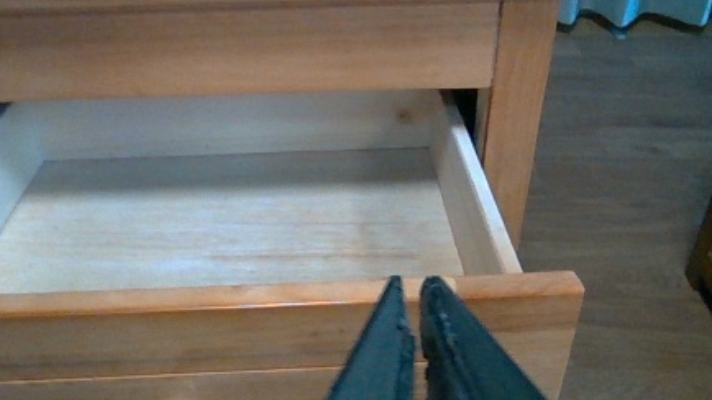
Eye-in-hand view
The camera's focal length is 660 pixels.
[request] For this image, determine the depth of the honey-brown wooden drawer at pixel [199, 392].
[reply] Depth: 30.0cm.
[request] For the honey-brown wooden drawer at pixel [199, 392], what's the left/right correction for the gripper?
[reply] Something like 7.7cm left.
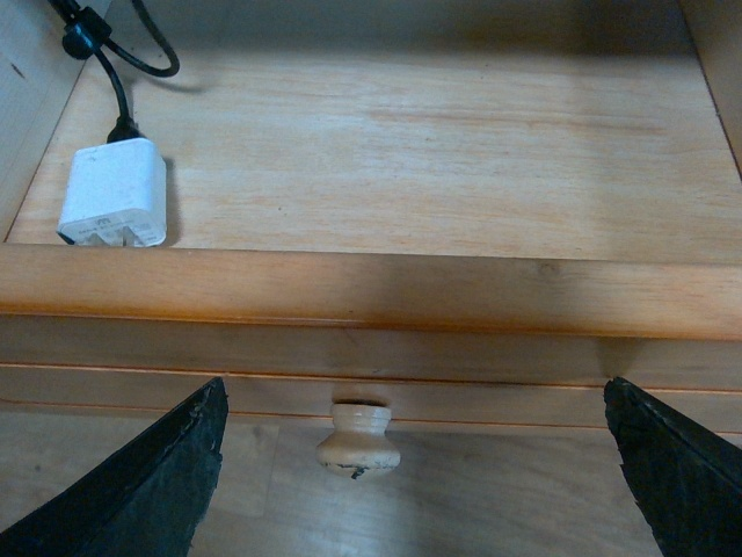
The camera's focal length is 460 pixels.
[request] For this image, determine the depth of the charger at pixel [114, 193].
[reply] Depth: 18.2cm.
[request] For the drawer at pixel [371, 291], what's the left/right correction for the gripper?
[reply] Something like 0.8cm left.
